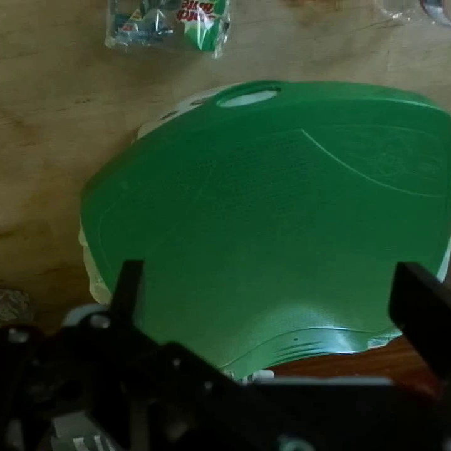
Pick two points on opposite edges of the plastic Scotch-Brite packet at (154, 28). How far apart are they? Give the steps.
Real size ≈ 12.1 cm
Edge pixels: (107, 28), (228, 28)
Size in pixels = 228 - 107 = 121 px
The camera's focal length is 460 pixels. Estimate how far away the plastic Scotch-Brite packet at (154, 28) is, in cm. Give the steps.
Depth = focal length * real size / size in pixels = 460 * 12.1 / 121 = 46.0 cm
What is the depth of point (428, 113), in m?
0.265
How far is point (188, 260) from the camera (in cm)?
32.1
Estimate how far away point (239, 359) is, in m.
0.368
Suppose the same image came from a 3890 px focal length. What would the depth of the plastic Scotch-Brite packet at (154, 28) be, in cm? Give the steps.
Depth = focal length * real size / size in pixels = 3890 * 12.1 / 121 = 389.0 cm
